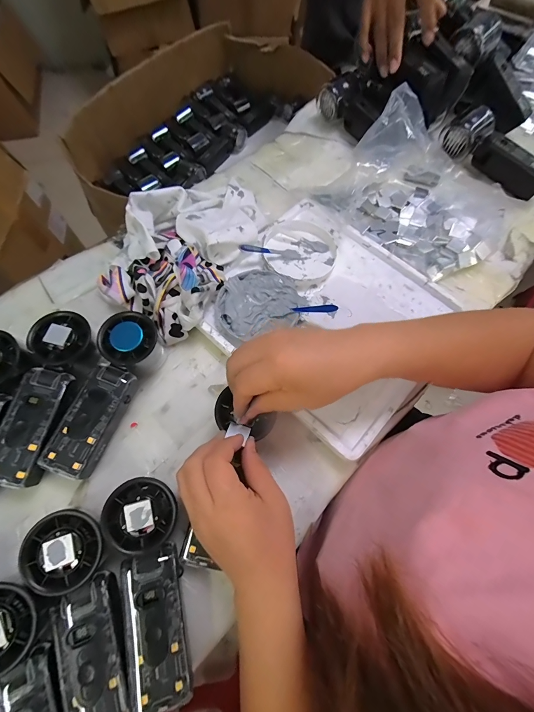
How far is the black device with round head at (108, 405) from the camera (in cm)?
32.2
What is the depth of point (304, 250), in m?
0.411
